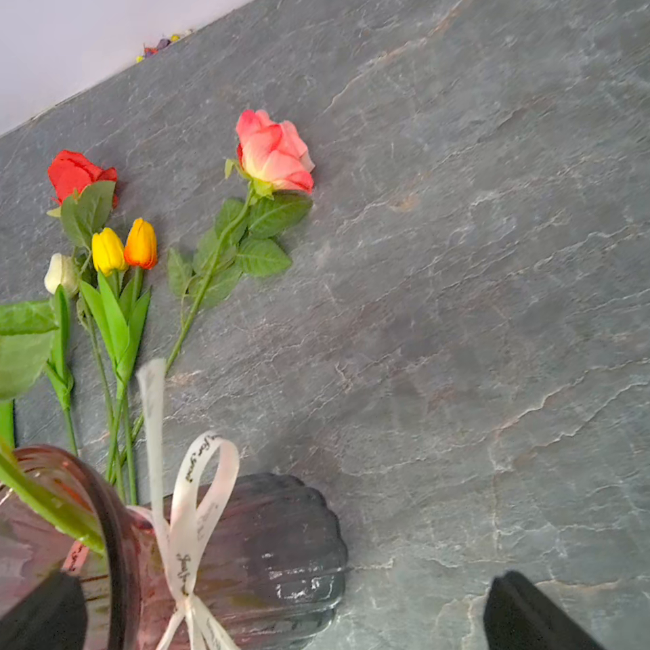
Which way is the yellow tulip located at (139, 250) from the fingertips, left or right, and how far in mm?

My estimate is 141 millimeters left.

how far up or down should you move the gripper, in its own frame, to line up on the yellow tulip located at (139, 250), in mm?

Go 35 millimeters down.

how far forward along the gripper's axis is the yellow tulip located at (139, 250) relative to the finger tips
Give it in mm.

Estimated 371 millimeters.

